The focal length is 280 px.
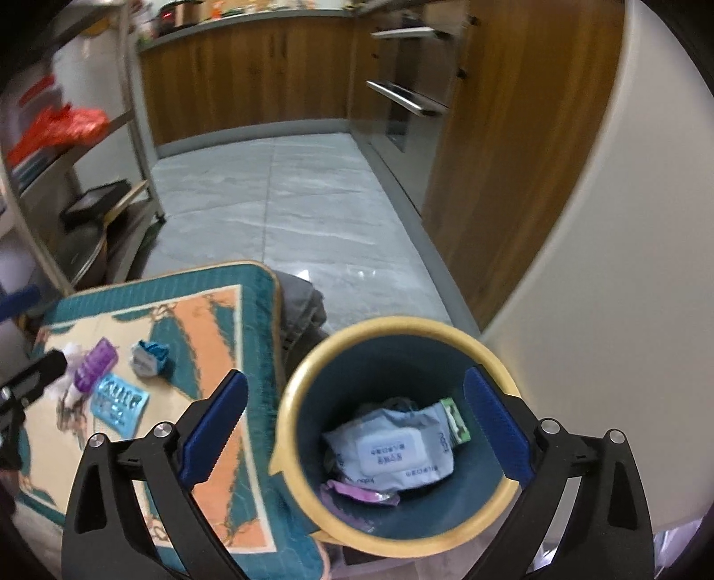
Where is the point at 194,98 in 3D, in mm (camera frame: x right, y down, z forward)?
(-903, -1086, 1026)

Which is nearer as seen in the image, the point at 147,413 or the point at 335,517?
the point at 335,517

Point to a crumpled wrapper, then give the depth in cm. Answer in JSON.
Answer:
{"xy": [150, 357], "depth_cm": 23.2}

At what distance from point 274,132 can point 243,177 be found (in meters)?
0.534

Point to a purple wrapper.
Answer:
(95,362)

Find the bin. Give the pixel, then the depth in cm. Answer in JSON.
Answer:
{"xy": [295, 402], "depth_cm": 24.2}

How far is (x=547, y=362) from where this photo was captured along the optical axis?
222 mm

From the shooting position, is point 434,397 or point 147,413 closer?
point 147,413

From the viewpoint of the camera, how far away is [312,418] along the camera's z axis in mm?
305

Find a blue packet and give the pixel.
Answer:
(119, 404)

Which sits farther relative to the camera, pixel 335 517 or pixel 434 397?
pixel 434 397

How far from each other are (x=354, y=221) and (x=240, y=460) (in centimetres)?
76.4

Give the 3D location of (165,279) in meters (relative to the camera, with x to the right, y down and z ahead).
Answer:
(-0.303, -0.025, 0.358)

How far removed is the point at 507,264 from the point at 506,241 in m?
0.039

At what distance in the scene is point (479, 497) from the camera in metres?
0.212

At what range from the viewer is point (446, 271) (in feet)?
2.072

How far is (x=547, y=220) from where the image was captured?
307mm

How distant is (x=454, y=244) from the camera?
0.575m

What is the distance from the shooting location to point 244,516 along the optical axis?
18.3cm

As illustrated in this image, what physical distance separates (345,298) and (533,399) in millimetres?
491

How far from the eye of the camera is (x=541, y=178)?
29.9cm
